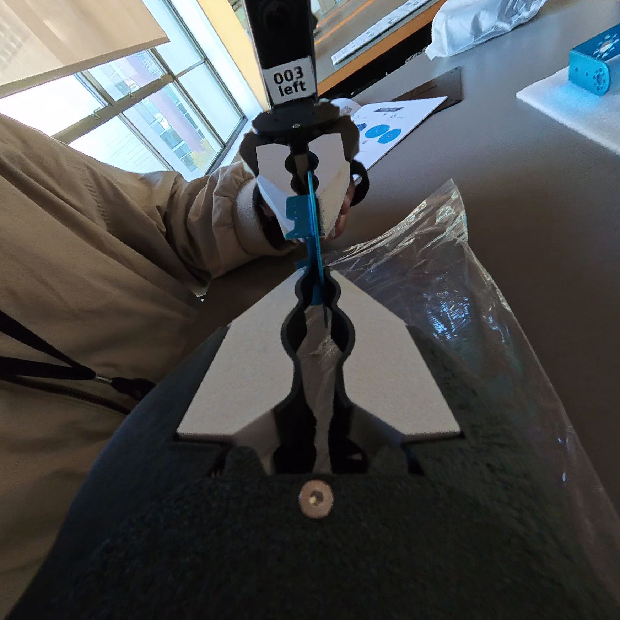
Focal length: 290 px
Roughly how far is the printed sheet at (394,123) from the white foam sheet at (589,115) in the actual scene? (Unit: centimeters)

25.5 centimeters

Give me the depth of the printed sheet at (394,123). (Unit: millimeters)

420 millimeters

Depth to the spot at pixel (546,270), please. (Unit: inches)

6.8 inches

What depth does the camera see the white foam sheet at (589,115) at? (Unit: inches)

8.7 inches

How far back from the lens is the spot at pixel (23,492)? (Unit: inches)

8.6 inches

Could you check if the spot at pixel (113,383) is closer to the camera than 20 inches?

yes

